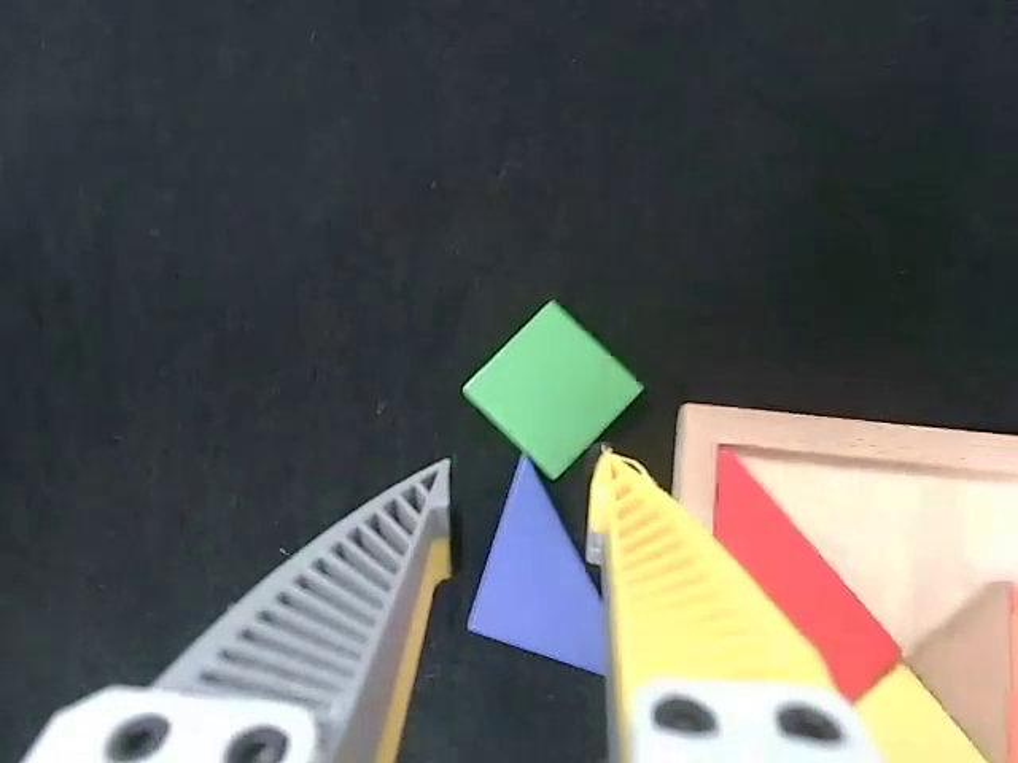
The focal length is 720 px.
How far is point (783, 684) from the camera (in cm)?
7.7
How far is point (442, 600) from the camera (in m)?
0.189
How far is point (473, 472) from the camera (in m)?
0.193
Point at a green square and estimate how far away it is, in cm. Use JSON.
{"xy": [552, 388], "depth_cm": 18.9}
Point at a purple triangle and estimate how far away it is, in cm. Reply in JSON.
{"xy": [538, 603], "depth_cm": 18.2}
